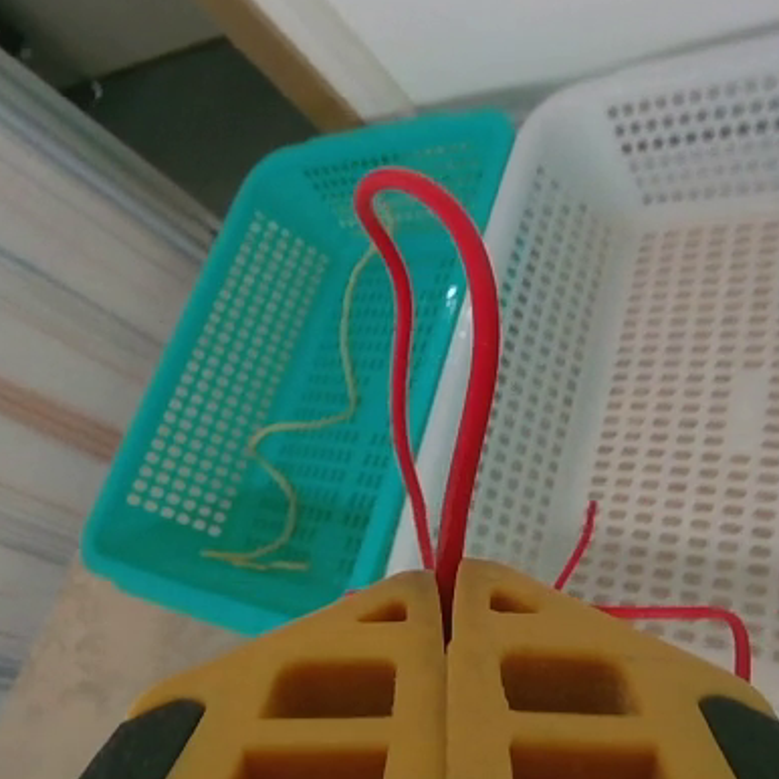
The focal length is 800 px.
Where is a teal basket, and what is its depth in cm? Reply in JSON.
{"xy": [251, 362], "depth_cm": 64.3}
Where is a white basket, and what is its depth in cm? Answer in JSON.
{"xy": [769, 247], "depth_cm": 47.8}
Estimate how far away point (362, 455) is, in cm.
57.9
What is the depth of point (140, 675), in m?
0.600
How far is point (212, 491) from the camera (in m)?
0.607
